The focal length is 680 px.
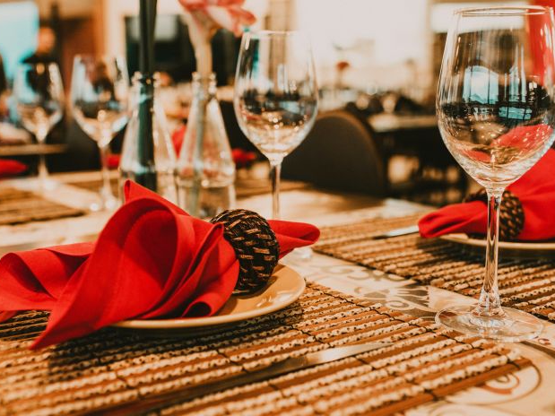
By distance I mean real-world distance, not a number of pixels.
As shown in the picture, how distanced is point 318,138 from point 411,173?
12.3ft

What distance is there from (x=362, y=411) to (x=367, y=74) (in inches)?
389

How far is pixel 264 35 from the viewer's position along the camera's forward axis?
777mm

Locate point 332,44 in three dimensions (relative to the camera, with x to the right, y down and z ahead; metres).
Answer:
(0.76, -2.27, 9.49)

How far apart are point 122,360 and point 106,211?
73cm

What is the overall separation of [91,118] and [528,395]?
0.92 metres

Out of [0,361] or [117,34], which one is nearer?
[0,361]

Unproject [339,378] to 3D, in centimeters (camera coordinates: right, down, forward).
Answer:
(4, 11, 44)

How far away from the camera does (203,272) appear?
0.53 m

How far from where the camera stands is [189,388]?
1.39ft

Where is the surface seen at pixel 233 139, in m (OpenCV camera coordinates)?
(-0.21, -0.33, 3.32)

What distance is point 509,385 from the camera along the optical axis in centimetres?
45

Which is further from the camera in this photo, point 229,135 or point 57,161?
point 229,135

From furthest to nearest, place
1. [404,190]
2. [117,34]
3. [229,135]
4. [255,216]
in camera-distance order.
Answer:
[117,34]
[404,190]
[229,135]
[255,216]

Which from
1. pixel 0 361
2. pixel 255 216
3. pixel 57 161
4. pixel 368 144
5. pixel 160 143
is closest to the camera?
pixel 0 361

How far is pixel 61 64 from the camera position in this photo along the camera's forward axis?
814 centimetres

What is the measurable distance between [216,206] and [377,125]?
10.8 feet

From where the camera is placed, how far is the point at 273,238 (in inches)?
22.8

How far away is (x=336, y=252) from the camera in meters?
0.83

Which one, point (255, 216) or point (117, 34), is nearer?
point (255, 216)

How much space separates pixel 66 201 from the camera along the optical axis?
125 centimetres

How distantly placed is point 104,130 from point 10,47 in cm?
804

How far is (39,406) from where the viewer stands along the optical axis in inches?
15.6
